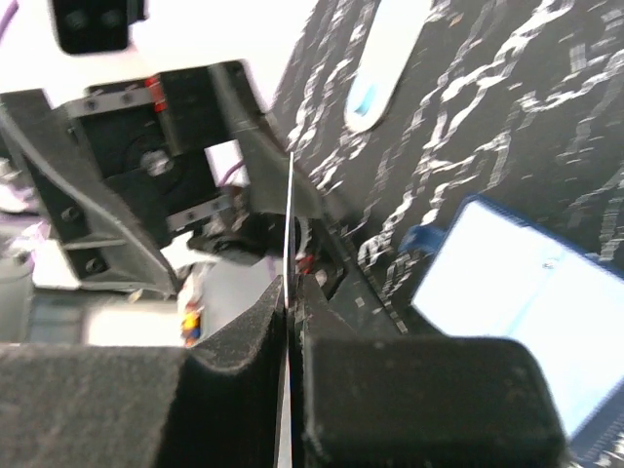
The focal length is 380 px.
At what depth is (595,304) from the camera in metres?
0.212

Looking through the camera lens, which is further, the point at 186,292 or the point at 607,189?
the point at 186,292

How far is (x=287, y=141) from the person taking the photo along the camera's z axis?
1.925 ft

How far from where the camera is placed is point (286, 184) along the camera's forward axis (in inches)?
9.16

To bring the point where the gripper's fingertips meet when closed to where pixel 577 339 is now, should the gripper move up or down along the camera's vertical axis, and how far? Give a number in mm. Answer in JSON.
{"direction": "down", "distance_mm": 42}

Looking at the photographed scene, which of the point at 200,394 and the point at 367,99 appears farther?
the point at 367,99

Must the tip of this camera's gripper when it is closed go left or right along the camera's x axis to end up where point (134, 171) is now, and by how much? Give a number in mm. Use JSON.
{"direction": "left", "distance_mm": 97}

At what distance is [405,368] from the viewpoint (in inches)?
1.29

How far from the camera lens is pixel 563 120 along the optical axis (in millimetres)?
246

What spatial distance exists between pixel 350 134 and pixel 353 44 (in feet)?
0.376

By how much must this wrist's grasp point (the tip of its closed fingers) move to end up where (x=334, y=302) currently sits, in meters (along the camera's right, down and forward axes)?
(0.034, 0.058, 0.292)

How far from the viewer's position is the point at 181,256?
451mm

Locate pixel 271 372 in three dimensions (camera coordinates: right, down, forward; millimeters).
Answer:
(-6, 21, 58)

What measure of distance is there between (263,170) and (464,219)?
152 millimetres

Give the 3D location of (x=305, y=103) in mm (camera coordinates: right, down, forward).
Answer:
(-10, -192, 550)

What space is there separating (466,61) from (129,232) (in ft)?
0.964

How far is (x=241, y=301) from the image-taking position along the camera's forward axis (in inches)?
26.66

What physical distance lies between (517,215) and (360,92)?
23.3 cm

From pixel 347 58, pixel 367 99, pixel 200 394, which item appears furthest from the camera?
pixel 347 58

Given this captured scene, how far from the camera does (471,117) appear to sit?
306mm

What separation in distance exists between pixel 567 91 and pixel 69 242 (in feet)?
1.016

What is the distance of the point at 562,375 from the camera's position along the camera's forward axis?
221 millimetres

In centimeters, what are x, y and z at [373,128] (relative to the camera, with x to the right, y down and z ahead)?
(6.6, -11.7, 41.0)

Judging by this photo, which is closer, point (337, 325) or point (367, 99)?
point (337, 325)

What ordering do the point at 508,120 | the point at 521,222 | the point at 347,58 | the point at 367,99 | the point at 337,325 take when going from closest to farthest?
the point at 337,325
the point at 521,222
the point at 508,120
the point at 367,99
the point at 347,58

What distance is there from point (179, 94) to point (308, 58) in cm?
37.5

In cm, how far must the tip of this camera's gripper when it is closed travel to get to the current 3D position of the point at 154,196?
12.7
